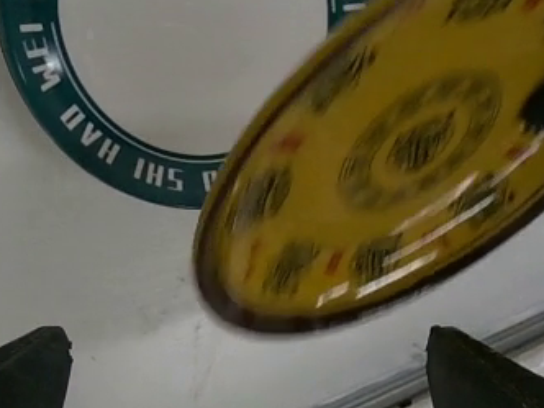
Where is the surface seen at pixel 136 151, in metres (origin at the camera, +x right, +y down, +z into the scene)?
(-0.064, -0.024, 0.306)

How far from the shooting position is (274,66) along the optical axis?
0.33 metres

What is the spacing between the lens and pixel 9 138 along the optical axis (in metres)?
0.29

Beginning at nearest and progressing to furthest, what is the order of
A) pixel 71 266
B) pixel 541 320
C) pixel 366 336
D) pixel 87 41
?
pixel 87 41
pixel 71 266
pixel 366 336
pixel 541 320

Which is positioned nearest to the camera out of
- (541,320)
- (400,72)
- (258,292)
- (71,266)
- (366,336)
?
(400,72)

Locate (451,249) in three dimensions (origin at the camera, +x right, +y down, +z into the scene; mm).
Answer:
(63, 16, 226)

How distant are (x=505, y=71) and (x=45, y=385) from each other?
0.460ft

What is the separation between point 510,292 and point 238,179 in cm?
34.6

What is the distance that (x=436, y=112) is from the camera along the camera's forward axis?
17.8 cm

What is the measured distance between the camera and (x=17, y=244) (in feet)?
1.00

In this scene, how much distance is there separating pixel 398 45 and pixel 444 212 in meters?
0.08

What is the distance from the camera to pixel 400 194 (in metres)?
0.20

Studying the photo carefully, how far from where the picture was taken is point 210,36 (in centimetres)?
31.7

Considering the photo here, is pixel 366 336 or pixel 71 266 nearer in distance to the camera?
pixel 71 266

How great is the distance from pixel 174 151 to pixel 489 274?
238 mm

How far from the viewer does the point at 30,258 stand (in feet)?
1.01

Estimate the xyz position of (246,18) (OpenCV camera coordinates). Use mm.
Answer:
(-12, -89, 322)

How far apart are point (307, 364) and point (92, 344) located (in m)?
0.13

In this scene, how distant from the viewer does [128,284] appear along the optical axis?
33.0 centimetres

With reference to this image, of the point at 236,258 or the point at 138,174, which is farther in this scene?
the point at 138,174

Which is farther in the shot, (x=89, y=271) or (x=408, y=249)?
(x=89, y=271)

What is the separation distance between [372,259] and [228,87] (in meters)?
0.15

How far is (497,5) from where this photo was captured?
6.09 inches
